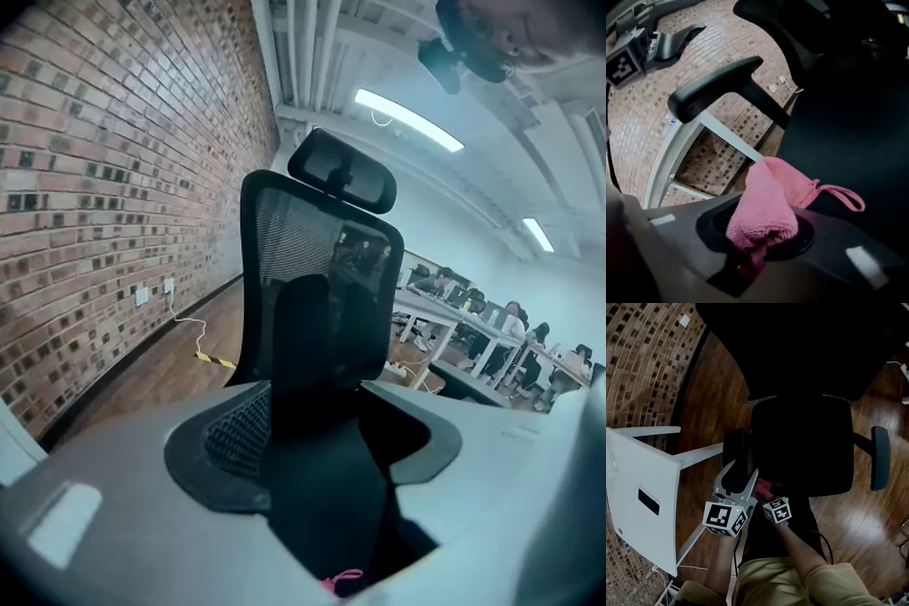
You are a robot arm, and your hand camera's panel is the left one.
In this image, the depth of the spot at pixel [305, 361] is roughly 42 centimeters.
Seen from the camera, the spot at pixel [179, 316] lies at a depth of 129 centimeters.
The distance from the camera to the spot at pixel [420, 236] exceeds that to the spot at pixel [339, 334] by 216 centimeters.
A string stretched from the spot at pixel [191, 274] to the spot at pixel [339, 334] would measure 137 centimeters.
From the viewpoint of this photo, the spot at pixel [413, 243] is 268 centimeters away.
